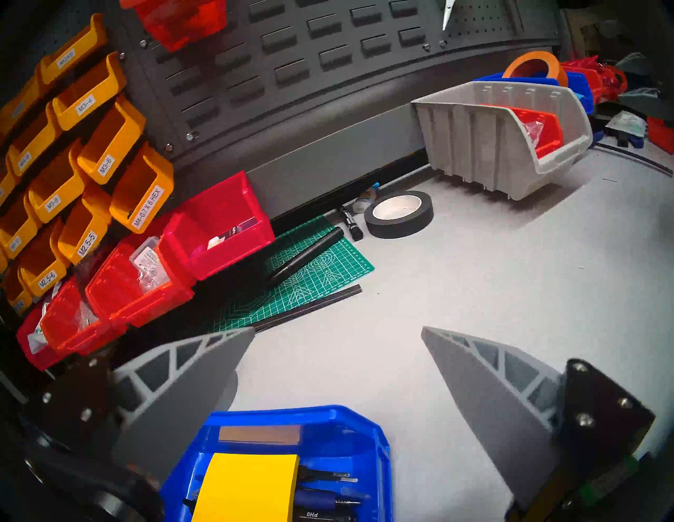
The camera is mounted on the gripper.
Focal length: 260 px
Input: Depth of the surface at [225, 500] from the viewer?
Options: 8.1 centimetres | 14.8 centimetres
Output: 14.8 centimetres
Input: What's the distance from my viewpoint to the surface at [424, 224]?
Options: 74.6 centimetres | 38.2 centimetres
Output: 38.2 centimetres
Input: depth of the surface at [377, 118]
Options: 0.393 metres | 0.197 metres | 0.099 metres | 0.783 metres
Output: 0.393 metres
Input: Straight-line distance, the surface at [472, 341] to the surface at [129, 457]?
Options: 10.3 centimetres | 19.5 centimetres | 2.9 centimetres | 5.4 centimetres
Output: 10.3 centimetres
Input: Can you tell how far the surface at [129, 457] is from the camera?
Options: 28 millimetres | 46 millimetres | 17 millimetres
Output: 46 millimetres
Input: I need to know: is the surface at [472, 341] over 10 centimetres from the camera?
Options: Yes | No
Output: No
